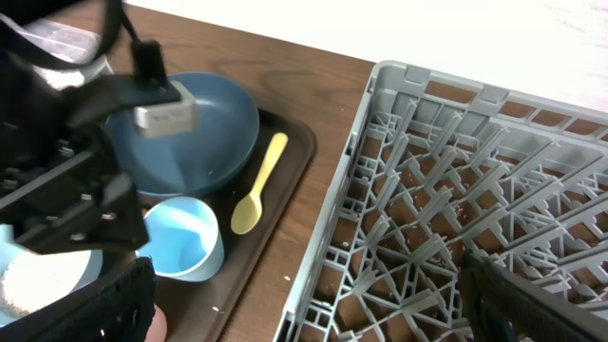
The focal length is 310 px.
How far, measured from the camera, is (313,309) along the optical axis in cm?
32.1

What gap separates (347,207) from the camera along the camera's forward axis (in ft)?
1.262

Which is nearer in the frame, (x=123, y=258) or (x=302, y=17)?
(x=123, y=258)

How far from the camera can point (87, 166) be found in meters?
0.182

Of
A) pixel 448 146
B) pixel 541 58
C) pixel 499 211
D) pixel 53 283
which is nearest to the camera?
pixel 499 211

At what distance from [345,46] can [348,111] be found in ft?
0.442

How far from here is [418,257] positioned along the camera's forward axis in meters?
0.340

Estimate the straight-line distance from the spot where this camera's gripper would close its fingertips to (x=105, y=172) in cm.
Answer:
16.1

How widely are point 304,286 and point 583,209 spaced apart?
1.089 feet

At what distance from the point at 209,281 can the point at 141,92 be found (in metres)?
0.224

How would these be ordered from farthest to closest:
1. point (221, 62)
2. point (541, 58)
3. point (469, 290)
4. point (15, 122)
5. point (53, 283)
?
point (221, 62), point (541, 58), point (53, 283), point (15, 122), point (469, 290)

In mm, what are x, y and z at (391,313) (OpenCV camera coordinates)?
(95, 151, 323)

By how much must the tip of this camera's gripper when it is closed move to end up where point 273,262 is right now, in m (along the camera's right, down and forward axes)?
(-0.032, 0.074, 0.264)

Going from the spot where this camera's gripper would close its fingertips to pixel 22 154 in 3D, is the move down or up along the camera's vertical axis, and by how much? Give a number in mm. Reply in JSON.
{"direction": "up", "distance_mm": 43}

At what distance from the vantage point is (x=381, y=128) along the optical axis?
1.457ft

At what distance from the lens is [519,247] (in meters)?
0.339

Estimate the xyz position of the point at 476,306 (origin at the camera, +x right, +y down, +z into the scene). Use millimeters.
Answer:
(50, 39, 87)

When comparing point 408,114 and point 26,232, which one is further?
point 408,114

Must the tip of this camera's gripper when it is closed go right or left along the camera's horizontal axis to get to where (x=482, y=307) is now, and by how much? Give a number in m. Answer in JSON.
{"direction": "right", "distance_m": 0.050}

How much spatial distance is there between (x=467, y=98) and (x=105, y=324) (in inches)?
17.65

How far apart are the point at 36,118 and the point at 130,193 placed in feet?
0.214

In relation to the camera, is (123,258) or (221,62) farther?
(221,62)

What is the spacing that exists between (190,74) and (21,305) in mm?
332

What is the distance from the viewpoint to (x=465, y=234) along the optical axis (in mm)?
357

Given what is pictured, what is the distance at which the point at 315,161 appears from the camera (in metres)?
0.432

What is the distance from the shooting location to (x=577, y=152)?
0.391 m

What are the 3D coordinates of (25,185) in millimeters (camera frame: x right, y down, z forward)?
(-154, 9, 171)
